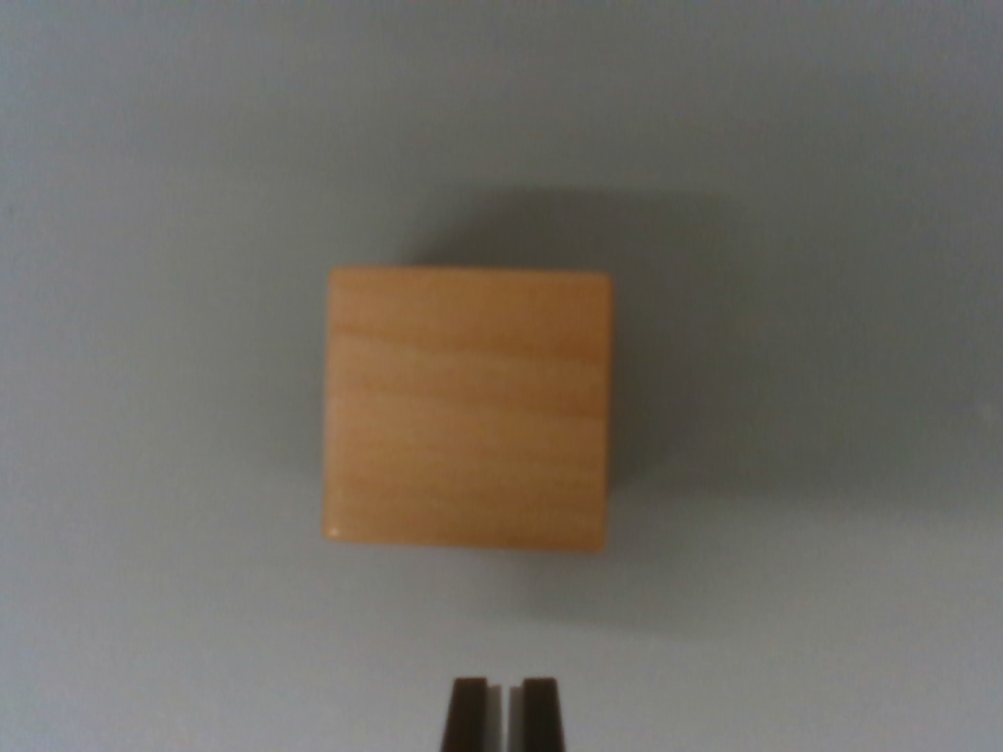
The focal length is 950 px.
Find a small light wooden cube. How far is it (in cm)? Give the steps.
Pixel: (467, 384)
Edge pixels: (324, 403), (608, 412)
Apparent size = √((608 - 324)² + (412 - 403)²) = 284 px
Physical size ≈ 4.4 cm
Distance from the camera = focal length · physical size / apparent size = 950 · 4.4 / 284 = 14.7 cm
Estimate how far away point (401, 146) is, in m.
0.190
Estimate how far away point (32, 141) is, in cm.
19.2
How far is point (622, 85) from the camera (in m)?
0.188
